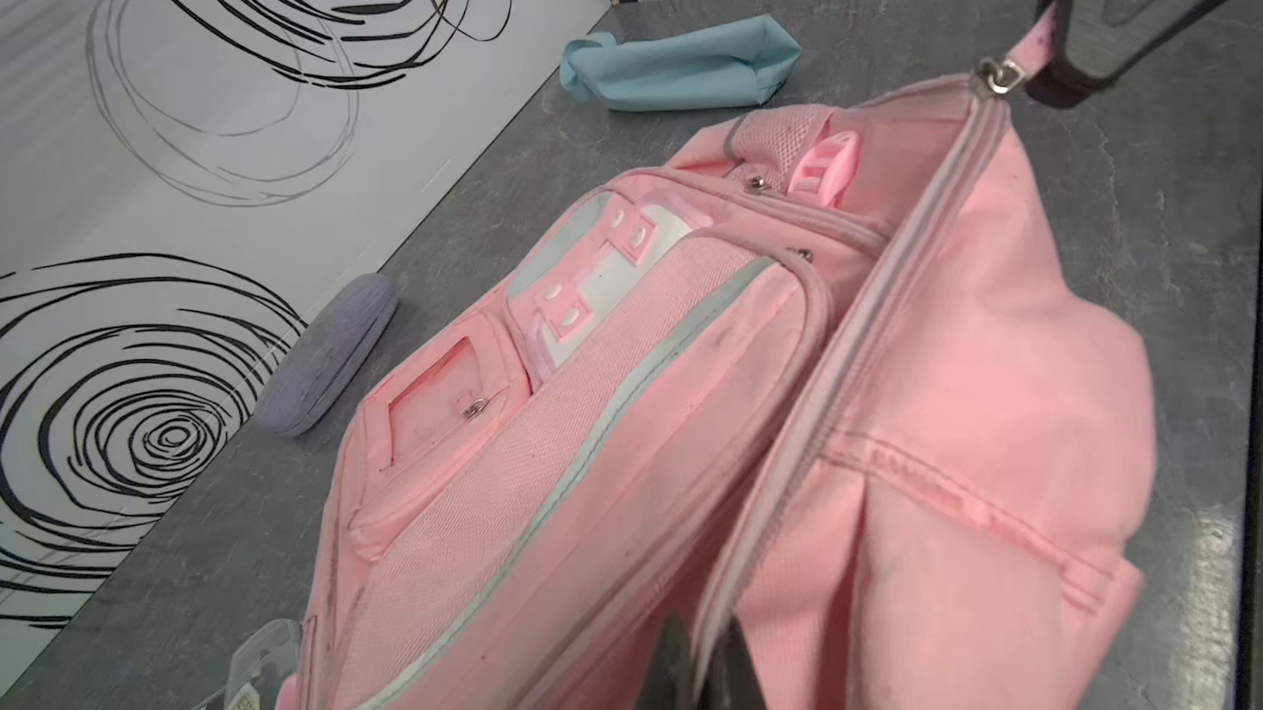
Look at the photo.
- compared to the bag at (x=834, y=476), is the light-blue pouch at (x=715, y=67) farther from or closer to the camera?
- farther
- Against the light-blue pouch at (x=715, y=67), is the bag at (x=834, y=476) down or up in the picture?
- down
